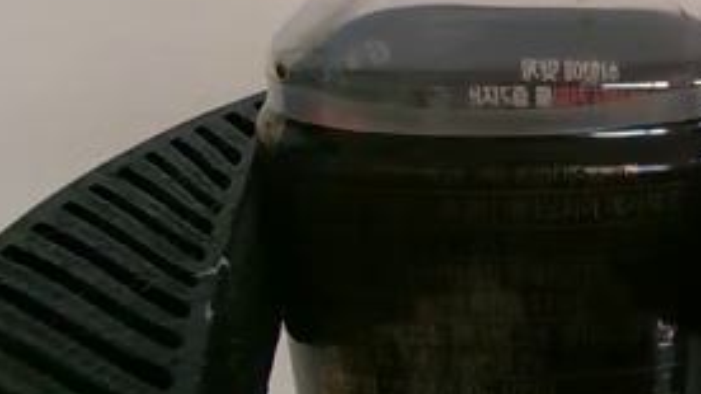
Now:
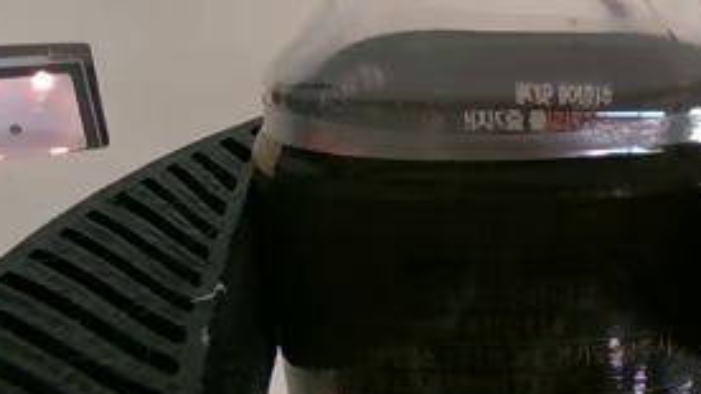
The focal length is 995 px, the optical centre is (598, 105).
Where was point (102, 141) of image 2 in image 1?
hidden
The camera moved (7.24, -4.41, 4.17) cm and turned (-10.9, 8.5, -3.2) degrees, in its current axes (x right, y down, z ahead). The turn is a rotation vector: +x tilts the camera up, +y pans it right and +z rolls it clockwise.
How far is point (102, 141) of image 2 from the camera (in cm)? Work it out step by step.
Same point in image 1: hidden, so can't triangulate
Estimated depth ≈ 43.7 cm
